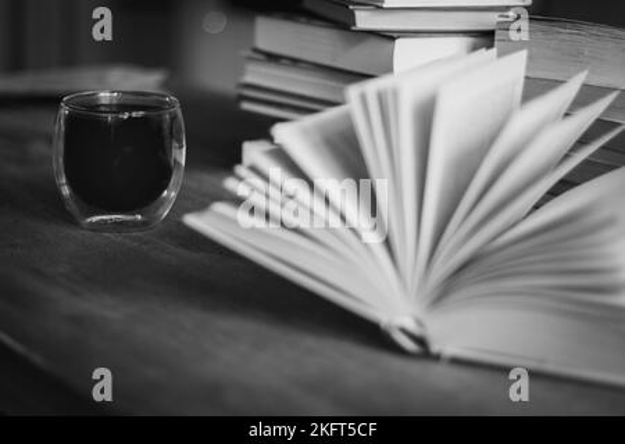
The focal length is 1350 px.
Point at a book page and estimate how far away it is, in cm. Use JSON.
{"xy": [464, 139], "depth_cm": 73.7}
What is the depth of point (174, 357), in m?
0.68
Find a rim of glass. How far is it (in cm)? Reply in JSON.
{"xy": [97, 95], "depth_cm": 87.9}
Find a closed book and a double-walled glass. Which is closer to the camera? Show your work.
Closed book: pixel (357, 46), depth: about 94.9 cm
Double-walled glass: pixel (118, 157), depth: about 82.8 cm
Compare the depths: 82.8 < 94.9
Closer to the camera: double-walled glass
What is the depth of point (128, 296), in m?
0.74
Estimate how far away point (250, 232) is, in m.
0.73
